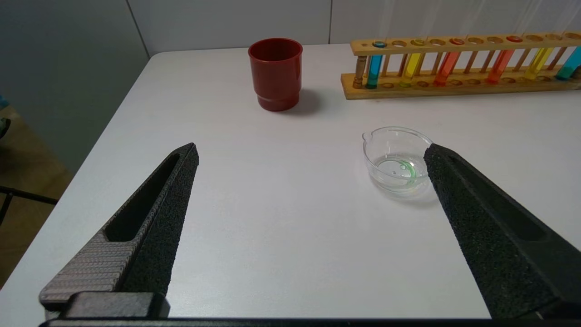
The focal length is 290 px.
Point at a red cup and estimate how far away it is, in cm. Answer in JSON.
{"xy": [277, 89], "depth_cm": 44.2}
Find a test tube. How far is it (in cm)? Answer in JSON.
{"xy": [557, 32], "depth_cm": 44.4}
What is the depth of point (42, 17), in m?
0.60
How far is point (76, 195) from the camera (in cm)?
36.8
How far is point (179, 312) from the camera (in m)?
0.27
